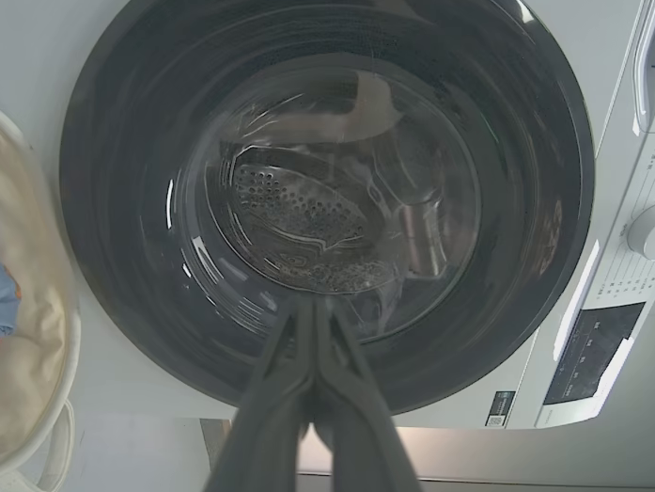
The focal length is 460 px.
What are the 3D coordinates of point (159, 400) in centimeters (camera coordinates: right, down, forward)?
(-22.5, 20.5, 61.1)

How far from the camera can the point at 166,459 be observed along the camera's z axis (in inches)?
54.11

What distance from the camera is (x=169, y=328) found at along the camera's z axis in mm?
495

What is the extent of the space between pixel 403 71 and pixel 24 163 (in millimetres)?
349

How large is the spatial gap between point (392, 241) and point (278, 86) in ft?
0.662

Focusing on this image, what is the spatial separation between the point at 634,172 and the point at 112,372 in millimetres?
625

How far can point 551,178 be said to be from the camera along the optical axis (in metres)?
0.409

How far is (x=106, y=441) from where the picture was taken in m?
0.996

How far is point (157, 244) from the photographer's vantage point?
18.08 inches

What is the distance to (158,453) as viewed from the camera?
1.297 m

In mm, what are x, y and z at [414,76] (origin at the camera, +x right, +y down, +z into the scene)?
(71, -139, 389)

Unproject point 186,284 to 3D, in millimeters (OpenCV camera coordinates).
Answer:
(-151, 42, 493)

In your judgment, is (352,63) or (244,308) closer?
(352,63)

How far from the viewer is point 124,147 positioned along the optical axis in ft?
1.308

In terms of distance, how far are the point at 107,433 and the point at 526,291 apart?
3.095ft

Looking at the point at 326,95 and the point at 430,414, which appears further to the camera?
the point at 430,414

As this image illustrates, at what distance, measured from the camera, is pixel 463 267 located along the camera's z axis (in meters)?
0.488

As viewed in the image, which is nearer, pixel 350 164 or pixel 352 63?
pixel 352 63

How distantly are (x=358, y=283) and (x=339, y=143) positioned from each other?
16.0 centimetres

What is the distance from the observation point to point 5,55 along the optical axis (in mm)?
388

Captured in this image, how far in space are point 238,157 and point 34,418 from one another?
1.051 ft

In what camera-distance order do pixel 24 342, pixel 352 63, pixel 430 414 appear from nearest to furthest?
pixel 352 63, pixel 24 342, pixel 430 414

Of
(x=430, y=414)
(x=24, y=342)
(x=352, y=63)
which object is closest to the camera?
(x=352, y=63)
